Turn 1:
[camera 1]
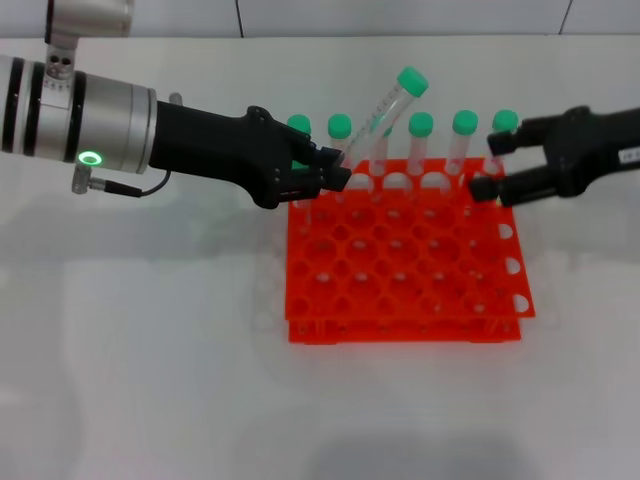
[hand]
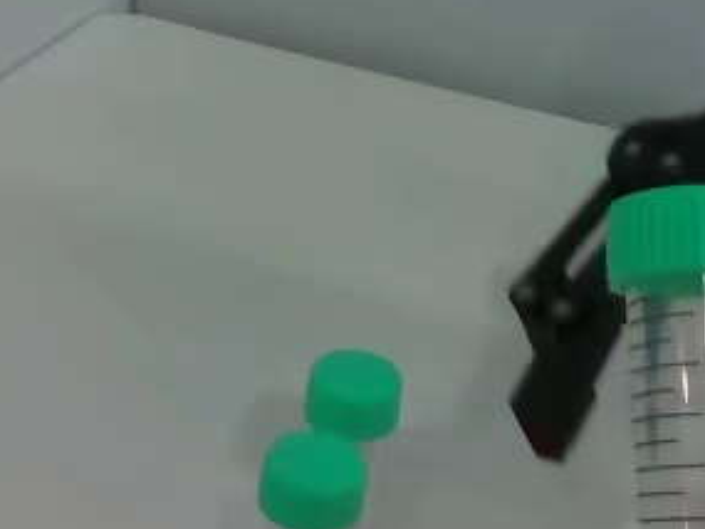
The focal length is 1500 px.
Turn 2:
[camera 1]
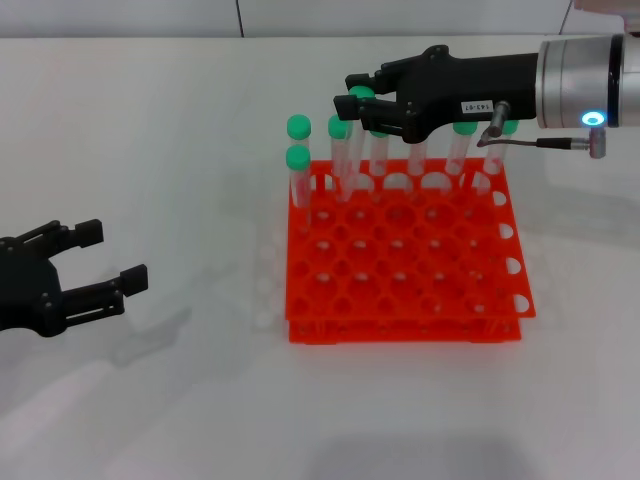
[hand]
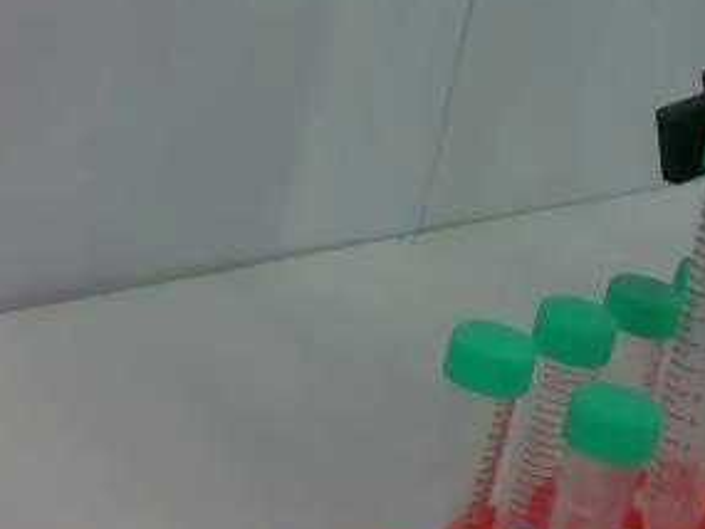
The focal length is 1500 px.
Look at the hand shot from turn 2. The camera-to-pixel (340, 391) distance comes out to 59 centimeters.
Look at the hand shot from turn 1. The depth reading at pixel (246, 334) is 57 centimeters.
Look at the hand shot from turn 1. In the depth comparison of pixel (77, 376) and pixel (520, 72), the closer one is pixel (77, 376).
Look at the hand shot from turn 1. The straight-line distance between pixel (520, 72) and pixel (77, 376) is 39 centimeters.
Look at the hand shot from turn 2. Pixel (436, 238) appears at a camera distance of 77 centimeters.
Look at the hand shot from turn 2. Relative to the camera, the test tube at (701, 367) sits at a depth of 39 centimeters.
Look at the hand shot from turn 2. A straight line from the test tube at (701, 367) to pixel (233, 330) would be 27 centimeters long.
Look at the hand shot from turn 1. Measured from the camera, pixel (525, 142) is 78 centimeters away.
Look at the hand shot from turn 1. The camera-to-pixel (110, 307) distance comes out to 57 centimeters.
